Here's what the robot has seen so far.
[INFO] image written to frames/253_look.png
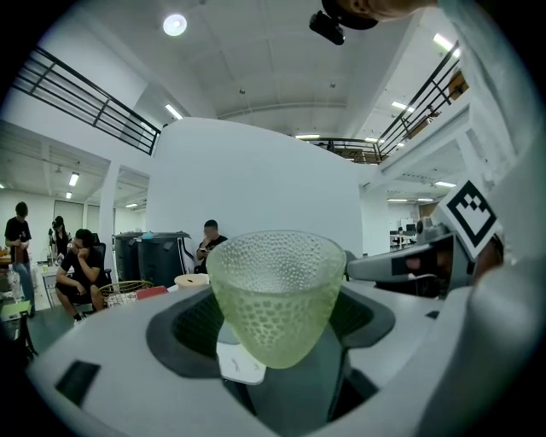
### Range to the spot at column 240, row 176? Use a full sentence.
From the viewpoint of this photo, the spot at column 240, row 176 is 1.82 m away.

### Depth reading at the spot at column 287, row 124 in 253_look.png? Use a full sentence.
Relative to the camera, the spot at column 287, row 124 in 253_look.png sits at a depth of 5.02 m.

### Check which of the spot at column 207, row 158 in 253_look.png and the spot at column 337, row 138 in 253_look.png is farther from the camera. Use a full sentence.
Of the two, the spot at column 207, row 158 in 253_look.png and the spot at column 337, row 138 in 253_look.png, the farther is the spot at column 337, row 138 in 253_look.png.

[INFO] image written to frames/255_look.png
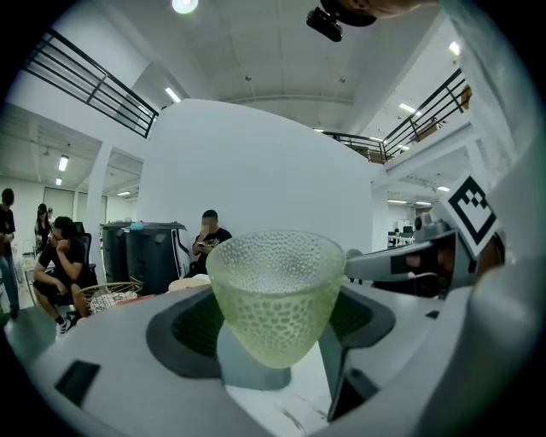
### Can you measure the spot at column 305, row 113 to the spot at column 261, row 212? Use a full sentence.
The Euclidean distance from the spot at column 305, row 113 to the spot at column 261, row 212 measures 5.48 m.

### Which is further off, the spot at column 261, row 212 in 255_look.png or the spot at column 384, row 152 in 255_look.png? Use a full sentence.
Of the spot at column 261, row 212 in 255_look.png and the spot at column 384, row 152 in 255_look.png, the camera is farther from the spot at column 384, row 152 in 255_look.png.

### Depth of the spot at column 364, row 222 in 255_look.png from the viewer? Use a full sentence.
The spot at column 364, row 222 in 255_look.png has a depth from the camera of 1.47 m.

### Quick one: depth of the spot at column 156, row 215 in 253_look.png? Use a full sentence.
The z-distance from the camera to the spot at column 156, row 215 in 253_look.png is 2.02 m.

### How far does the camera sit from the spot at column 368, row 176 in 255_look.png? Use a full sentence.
The photo places the spot at column 368, row 176 in 255_look.png at a depth of 1.48 m.

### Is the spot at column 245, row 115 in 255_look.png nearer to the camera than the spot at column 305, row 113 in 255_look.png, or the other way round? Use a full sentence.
Comparing the spot at column 305, row 113 in 255_look.png with the spot at column 245, row 115 in 255_look.png, the nearer to the camera is the spot at column 245, row 115 in 255_look.png.

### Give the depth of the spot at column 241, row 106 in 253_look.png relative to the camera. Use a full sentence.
The distance from the camera to the spot at column 241, row 106 in 253_look.png is 4.20 m.

